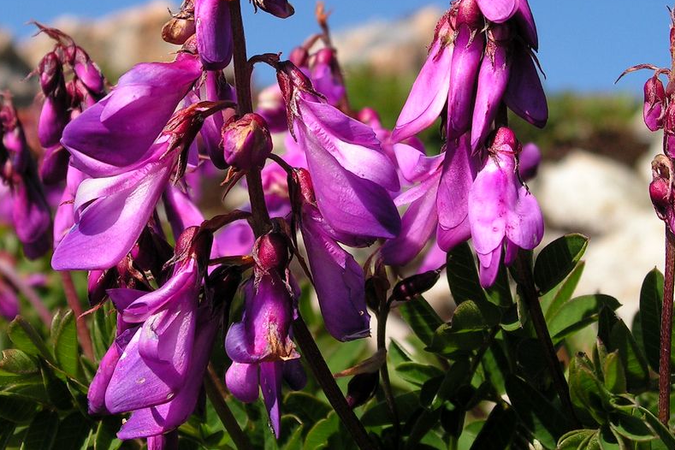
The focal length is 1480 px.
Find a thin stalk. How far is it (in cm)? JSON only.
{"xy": [666, 325], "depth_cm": 21.6}
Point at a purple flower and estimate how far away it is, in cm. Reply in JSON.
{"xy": [500, 210], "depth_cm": 20.7}
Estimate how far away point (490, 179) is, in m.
0.21
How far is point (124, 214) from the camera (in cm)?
20.3
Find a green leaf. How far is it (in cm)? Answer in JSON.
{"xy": [652, 316], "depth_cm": 24.1}
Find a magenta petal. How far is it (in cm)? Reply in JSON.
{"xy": [334, 281], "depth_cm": 20.6}
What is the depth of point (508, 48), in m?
0.21
